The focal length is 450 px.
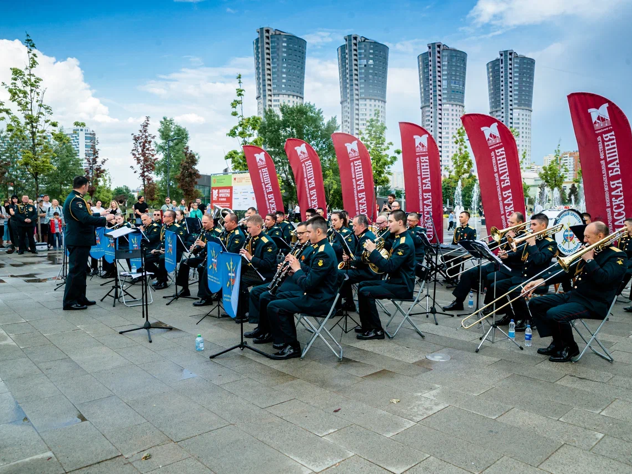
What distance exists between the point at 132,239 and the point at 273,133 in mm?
39268

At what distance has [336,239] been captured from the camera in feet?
25.8

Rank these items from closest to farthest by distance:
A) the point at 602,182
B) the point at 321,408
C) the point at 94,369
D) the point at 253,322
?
1. the point at 321,408
2. the point at 94,369
3. the point at 253,322
4. the point at 602,182

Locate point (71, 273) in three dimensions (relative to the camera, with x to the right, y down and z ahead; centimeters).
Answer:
(-434, 64, 802)

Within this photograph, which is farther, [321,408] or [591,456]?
[321,408]

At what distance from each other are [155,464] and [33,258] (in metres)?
15.0

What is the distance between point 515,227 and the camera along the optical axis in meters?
7.56

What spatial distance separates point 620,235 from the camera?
17.9 ft

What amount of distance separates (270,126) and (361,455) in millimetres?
46428

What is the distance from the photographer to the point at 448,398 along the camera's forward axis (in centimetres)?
435

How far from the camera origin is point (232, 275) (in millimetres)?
5505

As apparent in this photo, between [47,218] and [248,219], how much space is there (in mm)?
15331

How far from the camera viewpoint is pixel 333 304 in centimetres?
549

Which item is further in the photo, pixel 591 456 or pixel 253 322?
pixel 253 322

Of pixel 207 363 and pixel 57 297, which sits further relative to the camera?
pixel 57 297

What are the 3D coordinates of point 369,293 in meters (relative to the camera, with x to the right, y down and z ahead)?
(0.74, 0.79, 6.25)

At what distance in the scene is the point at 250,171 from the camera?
16927 mm

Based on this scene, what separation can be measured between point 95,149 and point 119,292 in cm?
3407

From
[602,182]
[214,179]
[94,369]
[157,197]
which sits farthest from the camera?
[157,197]

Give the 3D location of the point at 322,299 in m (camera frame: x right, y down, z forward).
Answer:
(0.08, 0.76, 5.51)

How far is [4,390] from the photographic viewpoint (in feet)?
14.8

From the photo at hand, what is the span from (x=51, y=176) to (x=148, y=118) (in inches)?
865

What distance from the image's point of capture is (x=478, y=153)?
9908mm
